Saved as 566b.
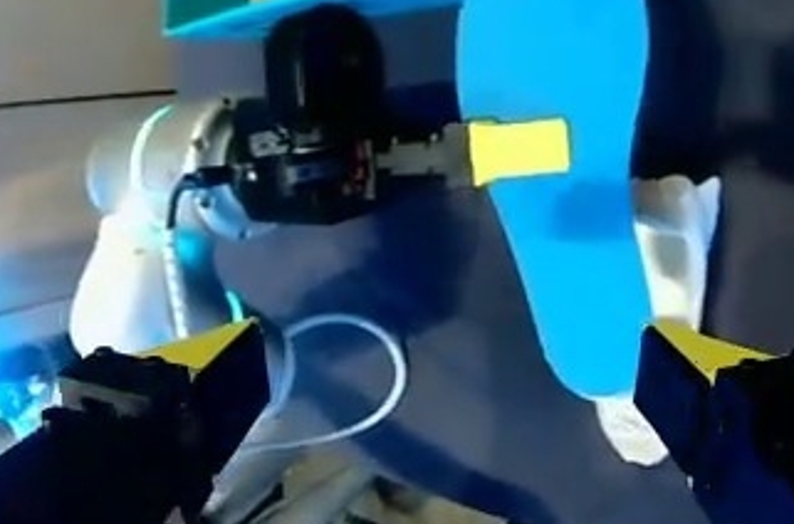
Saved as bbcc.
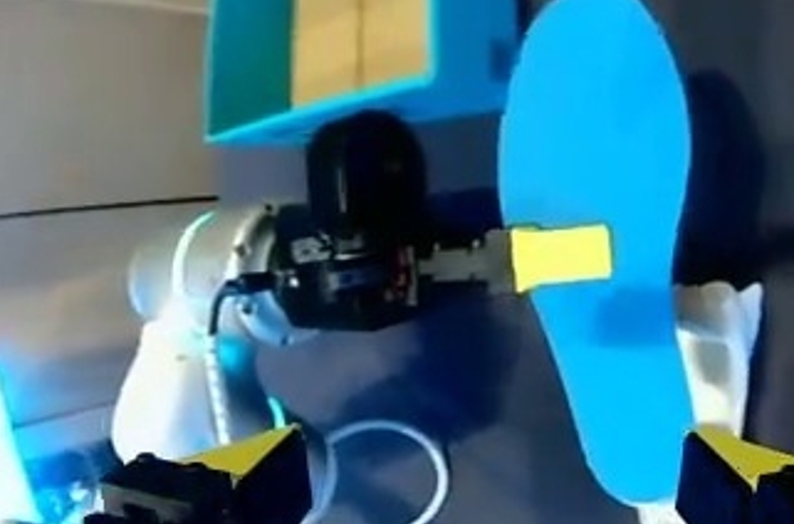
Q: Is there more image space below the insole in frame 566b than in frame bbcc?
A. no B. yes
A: B
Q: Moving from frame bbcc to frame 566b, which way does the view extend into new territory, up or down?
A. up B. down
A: B
